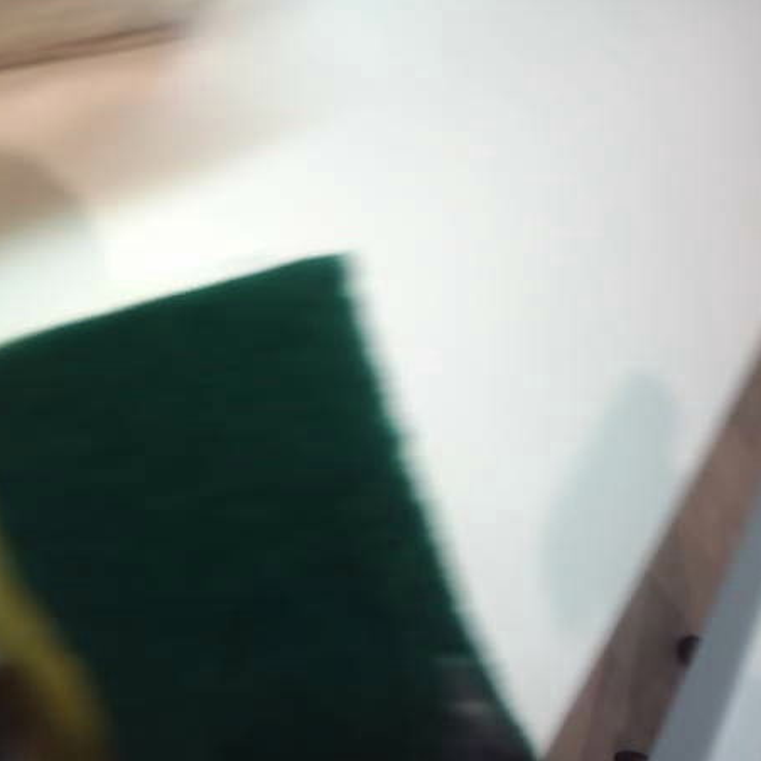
Along where the gripper points, the separation between its tips and the sponge located at (213, 540) is 0.9 cm.
In the camera picture, the jaws need to travel toward the sponge located at (213, 540) by going up.
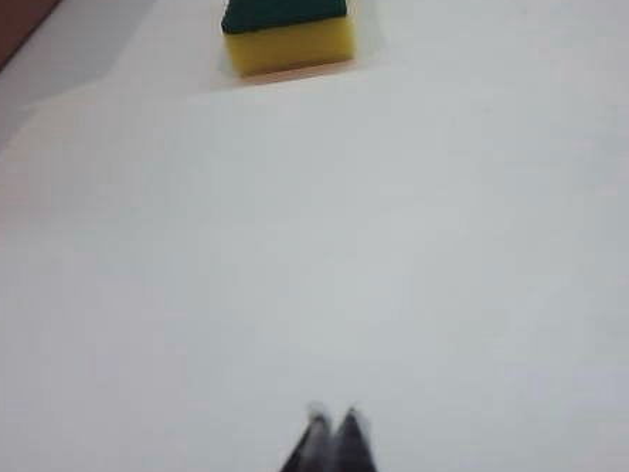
Along where the gripper points, the separation between its tips and the sponge located at (289, 6) is 29.3 cm.
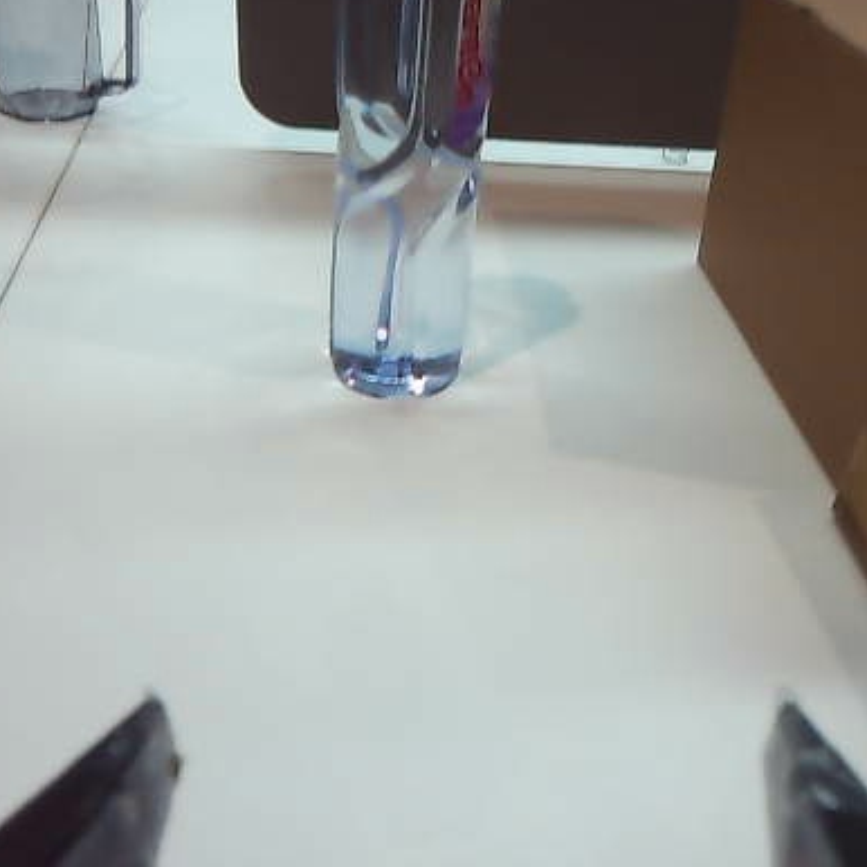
Along where the gripper points, the separation between its tips and the bottle is 33.3 cm.
